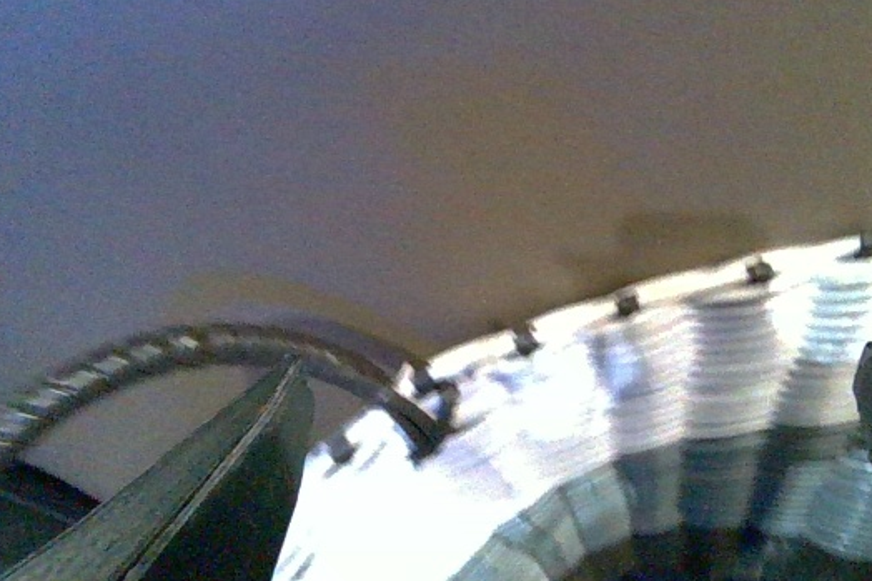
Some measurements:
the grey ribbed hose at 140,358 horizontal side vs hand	Left
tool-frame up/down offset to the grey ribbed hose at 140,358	Down 4.6 centimetres
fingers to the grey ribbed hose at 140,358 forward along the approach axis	5.2 centimetres
